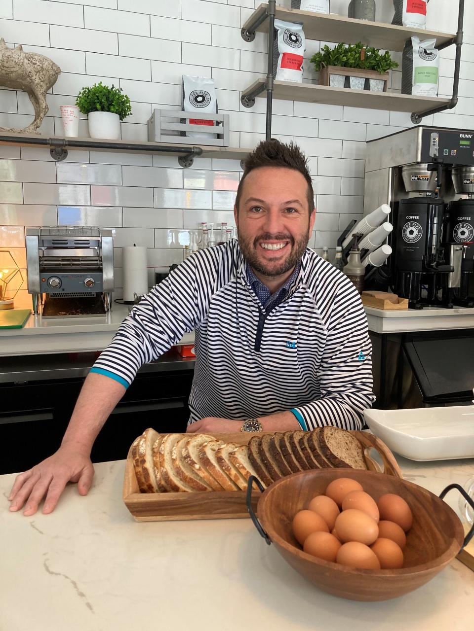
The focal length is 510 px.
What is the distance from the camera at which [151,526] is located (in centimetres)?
80

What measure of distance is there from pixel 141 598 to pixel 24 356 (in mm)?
1710

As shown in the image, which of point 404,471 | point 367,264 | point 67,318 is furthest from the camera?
point 367,264

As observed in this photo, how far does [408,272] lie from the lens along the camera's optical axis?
2.57m

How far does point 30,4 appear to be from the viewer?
2457 mm

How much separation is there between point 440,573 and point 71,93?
2.65 m

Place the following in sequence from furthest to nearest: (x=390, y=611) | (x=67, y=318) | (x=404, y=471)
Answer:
1. (x=67, y=318)
2. (x=404, y=471)
3. (x=390, y=611)

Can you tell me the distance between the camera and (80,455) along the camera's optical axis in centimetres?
101

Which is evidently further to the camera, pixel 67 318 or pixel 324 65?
pixel 324 65

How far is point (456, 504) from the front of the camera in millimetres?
873

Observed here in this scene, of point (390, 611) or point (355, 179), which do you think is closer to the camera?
point (390, 611)

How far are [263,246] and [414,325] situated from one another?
1.33 meters

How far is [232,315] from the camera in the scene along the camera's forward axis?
1.47m

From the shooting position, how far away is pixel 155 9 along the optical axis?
2648mm

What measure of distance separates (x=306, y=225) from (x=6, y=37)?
1963 mm

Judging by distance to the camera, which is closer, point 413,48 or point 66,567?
point 66,567

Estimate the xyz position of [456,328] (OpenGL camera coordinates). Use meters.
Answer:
(1.10, -0.06, -2.55)

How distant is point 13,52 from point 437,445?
2369 mm

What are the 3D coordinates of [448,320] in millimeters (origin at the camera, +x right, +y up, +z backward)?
(1050, -26, -2521)

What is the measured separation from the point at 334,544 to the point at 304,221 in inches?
39.7

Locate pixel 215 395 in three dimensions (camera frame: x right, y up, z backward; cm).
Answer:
(-7, -25, -160)

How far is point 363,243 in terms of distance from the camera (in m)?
2.67

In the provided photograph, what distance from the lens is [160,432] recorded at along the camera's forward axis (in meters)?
2.25
